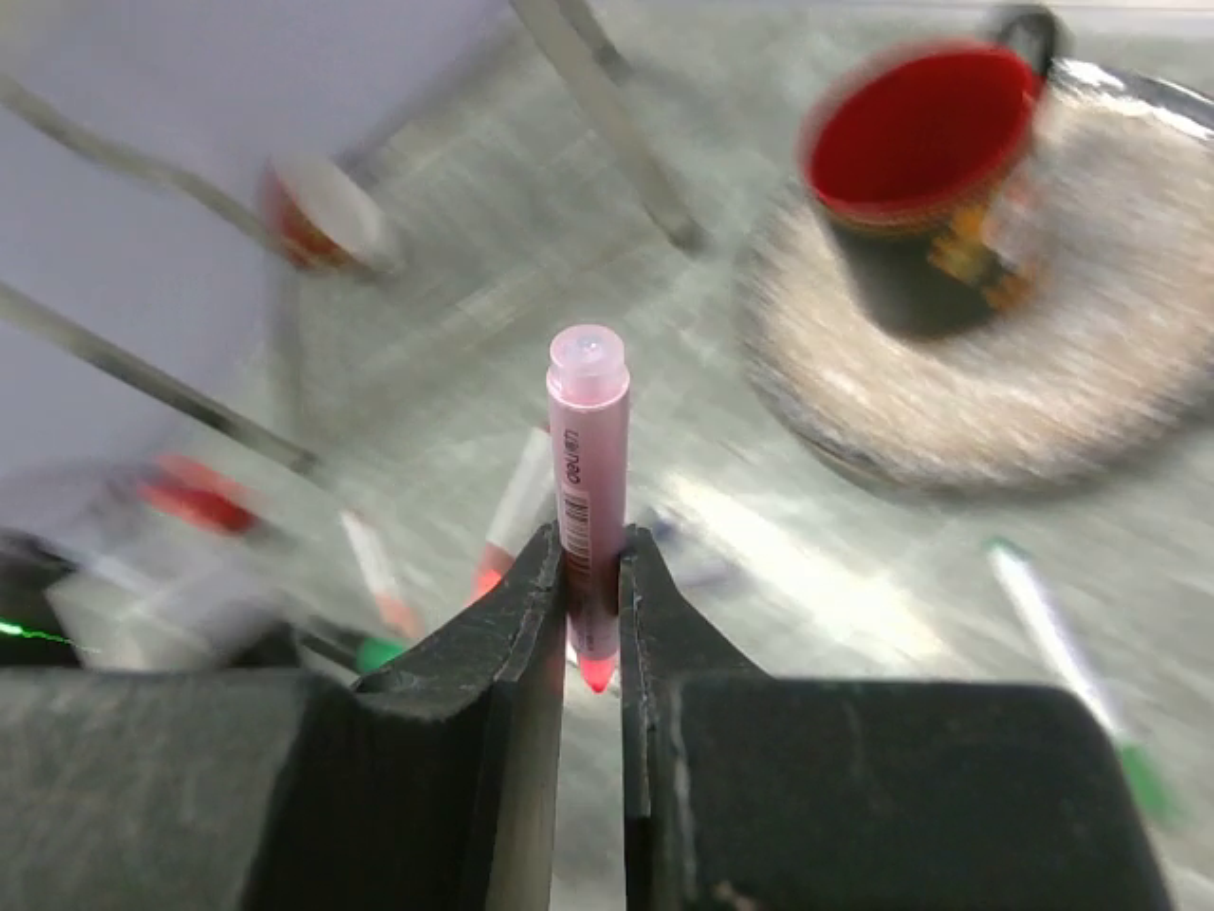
[INFO] the pink cap at x=588, y=374 range from camera: 0.100 m
[INFO] the pink cap at x=588, y=374 width (real): 0.010 m
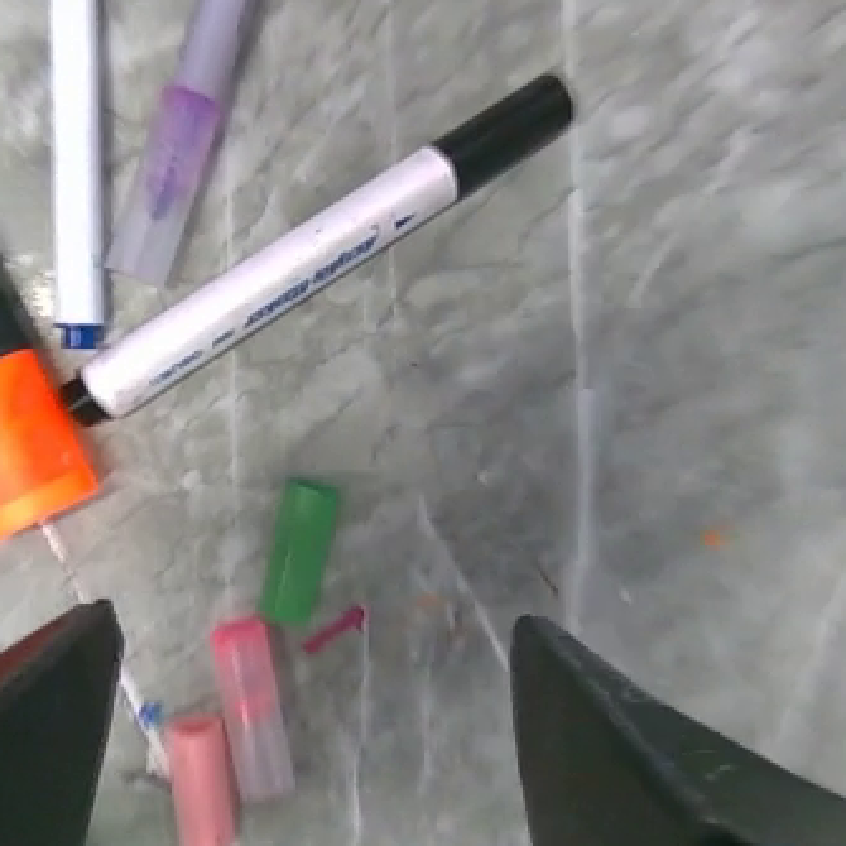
[INFO] the small green pen cap at x=309, y=511 range from camera: 0.210 m
[INFO] the slim white pen at x=162, y=352 width (real): 0.013 m
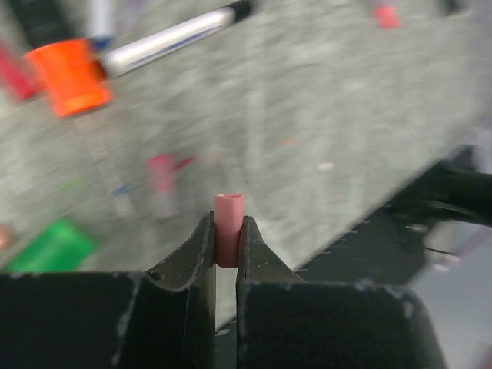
[INFO] the orange cap at x=64, y=64 range from camera: 0.150 m
[INFO] the orange cap at x=64, y=64 width (real): 0.028 m
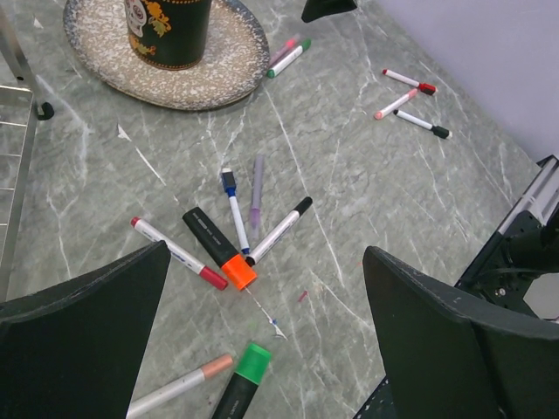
[INFO] the red cap at x=212, y=277 range from camera: 0.366 m
[INFO] the green cap at x=255, y=361 width (real): 0.027 m
